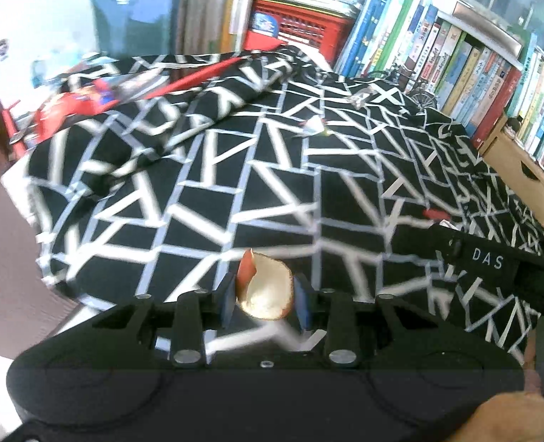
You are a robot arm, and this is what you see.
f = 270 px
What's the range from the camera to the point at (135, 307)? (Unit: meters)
0.082 m

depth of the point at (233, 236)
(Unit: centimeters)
25.6 cm

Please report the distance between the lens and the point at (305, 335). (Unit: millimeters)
212 mm

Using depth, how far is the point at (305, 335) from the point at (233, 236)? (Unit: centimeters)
11.6 cm

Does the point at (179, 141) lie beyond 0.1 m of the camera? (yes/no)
yes

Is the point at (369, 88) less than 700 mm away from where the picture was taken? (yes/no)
yes

